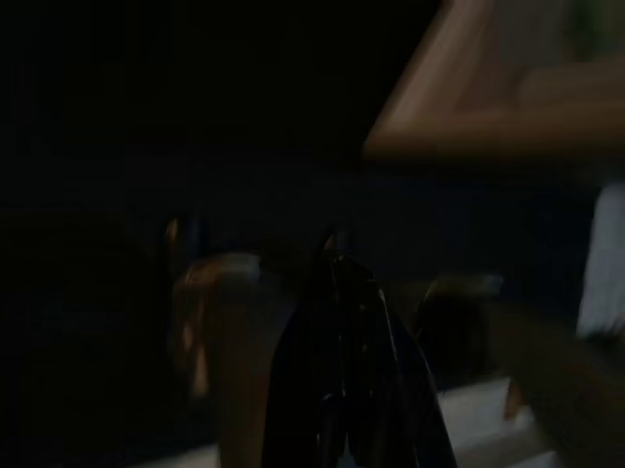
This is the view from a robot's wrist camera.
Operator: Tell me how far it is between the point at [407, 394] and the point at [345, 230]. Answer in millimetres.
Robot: The distance is about 663 millimetres.
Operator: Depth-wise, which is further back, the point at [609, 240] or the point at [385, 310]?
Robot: I'd go with the point at [609, 240].
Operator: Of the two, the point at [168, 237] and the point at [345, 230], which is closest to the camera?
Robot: The point at [168, 237] is the nearer one.
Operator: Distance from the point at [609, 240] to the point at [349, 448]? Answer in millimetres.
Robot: I'd say 1218 millimetres.
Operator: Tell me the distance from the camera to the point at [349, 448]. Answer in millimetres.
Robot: I'd say 64 millimetres.
